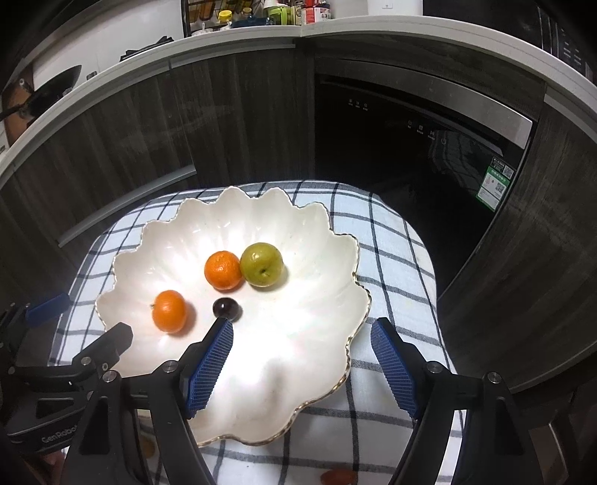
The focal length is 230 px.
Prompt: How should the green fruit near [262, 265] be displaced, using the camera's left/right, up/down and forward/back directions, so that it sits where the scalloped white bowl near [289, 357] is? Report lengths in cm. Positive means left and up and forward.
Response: (-2.8, -8.6, -2.9)

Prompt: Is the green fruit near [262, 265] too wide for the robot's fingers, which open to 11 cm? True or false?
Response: False.

